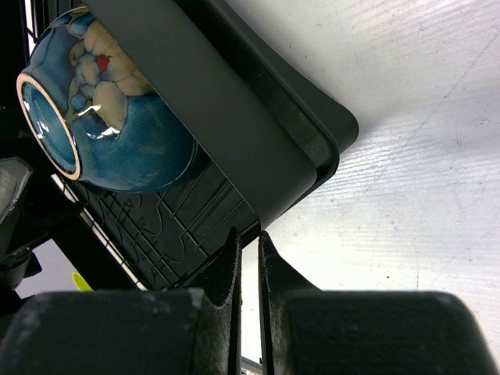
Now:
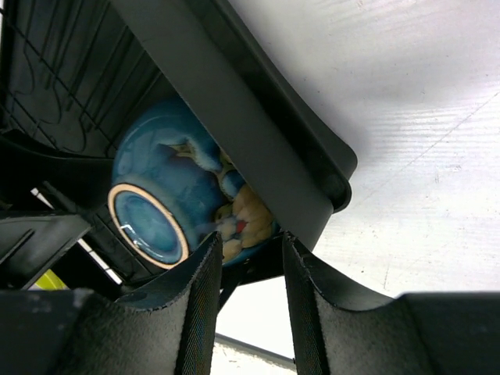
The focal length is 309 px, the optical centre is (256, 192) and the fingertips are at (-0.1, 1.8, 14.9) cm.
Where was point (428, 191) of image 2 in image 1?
[451, 161]
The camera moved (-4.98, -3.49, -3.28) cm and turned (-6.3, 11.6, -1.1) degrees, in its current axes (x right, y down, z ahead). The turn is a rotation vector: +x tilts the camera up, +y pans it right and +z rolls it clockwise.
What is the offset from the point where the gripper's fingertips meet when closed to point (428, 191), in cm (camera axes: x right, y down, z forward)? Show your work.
In image 1: (451, 161)
Lens distortion: small
Corrected for the turn = (451, 161) rotated by (6.3, -11.6, 1.1) degrees = (375, 134)
Parallax in y = 134 − 191 = -57 px
Pixels from centre = 134 − 192 = -58 px
Depth = (focal length × move down − pixels from centre × move ahead) / parallax = (309 × (-3.49) − (-58) × (-3.28)) / (-57) = (-1078.41 − 190.24) / (-57) = -1268.65 / (-57) = 22.3 cm
Right of the camera ≈ 12.6 cm
Down from the camera ≈ 0.0 cm
From the fingertips = (right, down, depth) − fingertips = (12.6, 0.0, 22.3) − (-0.1, 1.8, 14.9) = (12.7, -1.8, 7.4) cm
Between the fingers? no
